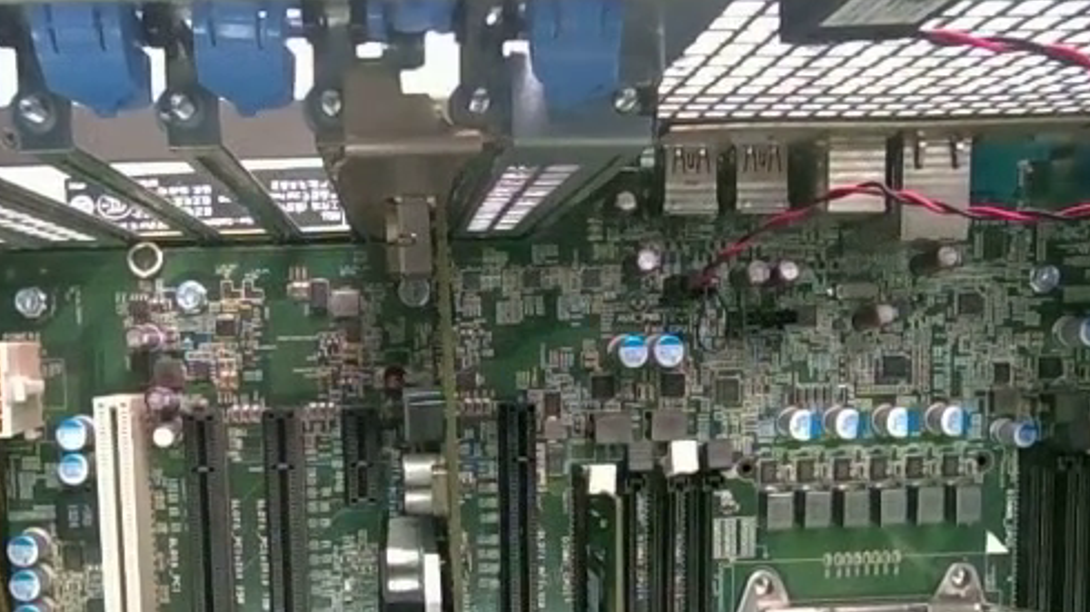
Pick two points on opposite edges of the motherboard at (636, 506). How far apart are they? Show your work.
Actual span ≈ 27.3 cm
Edges: (10, 482), (1017, 521)
Span in pixels = √((1017 − 10)² + (521 − 482)²) = 1008 px
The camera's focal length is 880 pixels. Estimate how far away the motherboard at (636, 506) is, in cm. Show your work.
Distance from the camera = focal length × actual span ÷ span in pixels = 880 × 27.3 ÷ 1008 = 23.8 cm
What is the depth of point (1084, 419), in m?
0.23
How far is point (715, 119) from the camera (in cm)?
19.4
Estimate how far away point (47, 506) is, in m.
0.23
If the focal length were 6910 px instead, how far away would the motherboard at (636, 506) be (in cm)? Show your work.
Distance from the camera = focal length × actual span ÷ span in pixels = 6910 × 27.3 ÷ 1008 = 187.1 cm
